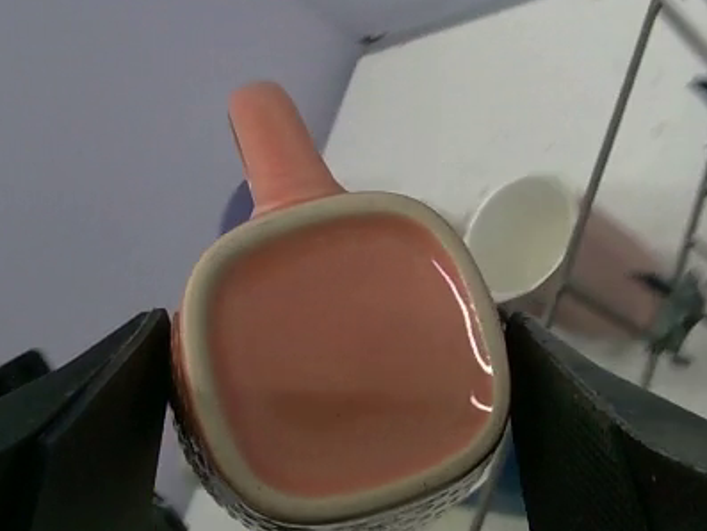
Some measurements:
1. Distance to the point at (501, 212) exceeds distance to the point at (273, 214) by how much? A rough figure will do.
That's about 307 mm.
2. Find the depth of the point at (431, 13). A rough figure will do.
Maybe 801 mm.
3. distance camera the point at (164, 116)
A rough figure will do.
807 mm from the camera.
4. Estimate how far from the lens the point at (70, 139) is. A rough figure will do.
It's about 750 mm away.
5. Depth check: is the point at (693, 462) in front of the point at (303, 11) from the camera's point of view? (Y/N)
Y
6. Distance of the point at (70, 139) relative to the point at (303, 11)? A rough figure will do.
Close to 345 mm.
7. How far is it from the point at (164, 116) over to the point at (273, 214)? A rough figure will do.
About 724 mm.
